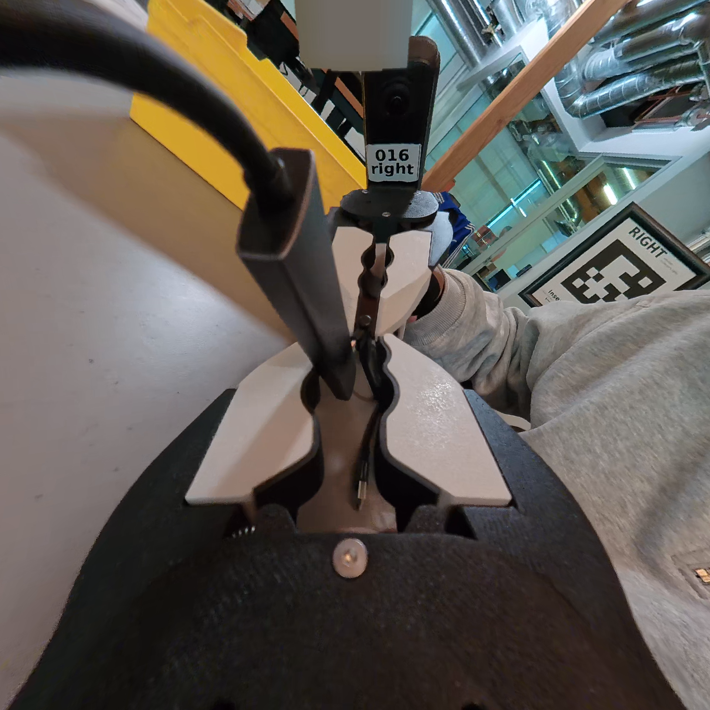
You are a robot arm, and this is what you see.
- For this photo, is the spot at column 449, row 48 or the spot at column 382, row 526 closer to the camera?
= spot at column 382, row 526
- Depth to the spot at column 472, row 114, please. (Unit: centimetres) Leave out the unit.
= 460.4
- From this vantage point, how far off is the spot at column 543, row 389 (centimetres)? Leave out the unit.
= 32.4
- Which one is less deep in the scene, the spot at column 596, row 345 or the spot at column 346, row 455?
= spot at column 346, row 455
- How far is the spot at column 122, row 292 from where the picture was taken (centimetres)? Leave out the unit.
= 15.7
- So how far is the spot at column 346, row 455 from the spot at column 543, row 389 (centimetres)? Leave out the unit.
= 24.4
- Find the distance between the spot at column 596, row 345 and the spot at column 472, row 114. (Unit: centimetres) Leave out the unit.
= 589.1
